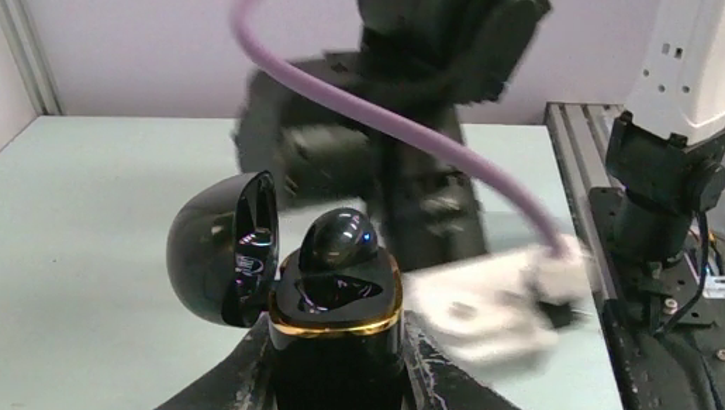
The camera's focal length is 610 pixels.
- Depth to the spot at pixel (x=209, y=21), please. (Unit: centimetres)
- ~82.1 cm
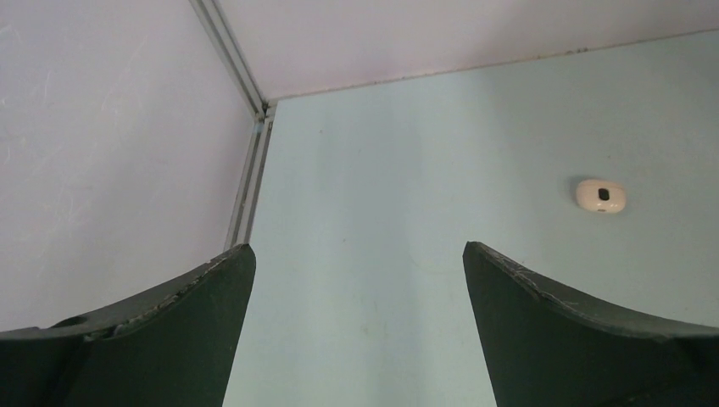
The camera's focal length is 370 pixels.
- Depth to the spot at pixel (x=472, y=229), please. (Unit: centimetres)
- ~48.3 cm
